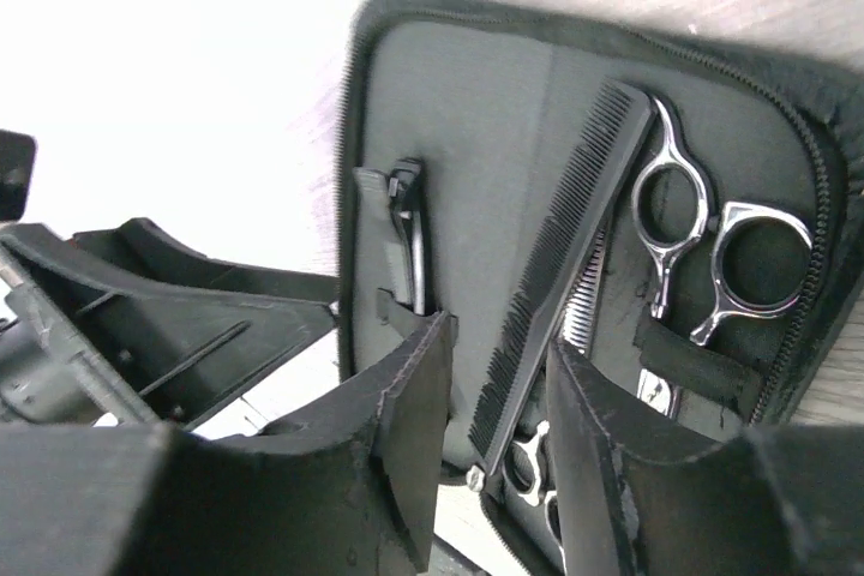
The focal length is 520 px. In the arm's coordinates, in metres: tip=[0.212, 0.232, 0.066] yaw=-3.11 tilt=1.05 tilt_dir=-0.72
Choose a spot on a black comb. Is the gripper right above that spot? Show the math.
Black comb: at (619, 120)
Spot straight below the gripper: (588, 322)
Gap right in the picture: about 0.010 m
Gap up in the picture: about 0.064 m
Picture right, in the arm's axes = (cos(yaw), sin(yaw)) = (cos(-3.11), sin(-3.11)) = (-1.000, -0.032)
Picture up, in the arm's axes = (-sin(yaw), cos(yaw)) = (0.032, -1.000)
Move = gap right * picture right + gap up * picture up = 0.010 * (-1.000, -0.032) + 0.064 * (0.032, -1.000) = (-0.008, -0.064) m
Target = tip + move = (0.212, 0.232) + (-0.008, -0.064) = (0.204, 0.168) m
Length of the move = sqrt((-0.008)^2 + (-0.064)^2) = 0.064 m
Lined up (within 0.02 m)? 0.064 >= 0.02, so no
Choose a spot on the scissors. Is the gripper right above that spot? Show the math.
Scissors: at (743, 213)
Spot straight below the gripper: (588, 322)
Gap right in the picture: about 0.050 m
Gap up in the picture: about 0.040 m
Picture right, in the arm's axes = (cos(yaw), sin(yaw)) = (cos(-3.11), sin(-3.11)) = (-1.000, -0.032)
Picture up, in the arm's axes = (-sin(yaw), cos(yaw)) = (0.032, -1.000)
Move = gap right * picture right + gap up * picture up = 0.050 * (-1.000, -0.032) + 0.040 * (0.032, -1.000) = (-0.049, -0.042) m
Target = tip + move = (0.212, 0.232) + (-0.049, -0.042) = (0.163, 0.190) m
Length of the move = sqrt((-0.049)^2 + (-0.042)^2) = 0.065 m
Lined up (within 0.02 m)? 0.065 >= 0.02, so no
